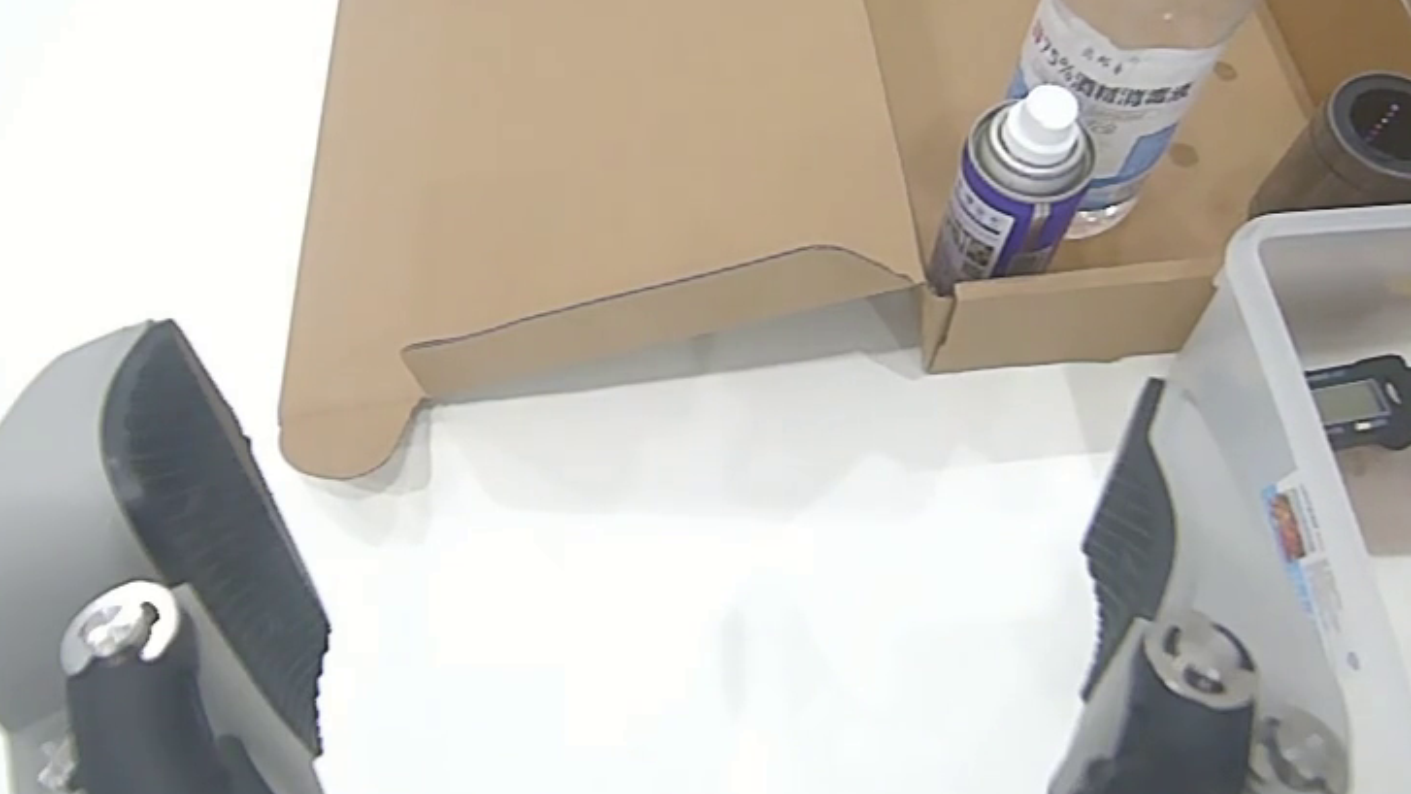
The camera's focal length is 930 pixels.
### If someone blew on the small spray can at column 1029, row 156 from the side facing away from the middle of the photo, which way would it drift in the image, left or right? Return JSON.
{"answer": "left"}

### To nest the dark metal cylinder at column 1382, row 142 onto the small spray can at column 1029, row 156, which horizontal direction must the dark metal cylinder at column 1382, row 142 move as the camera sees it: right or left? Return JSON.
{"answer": "left"}

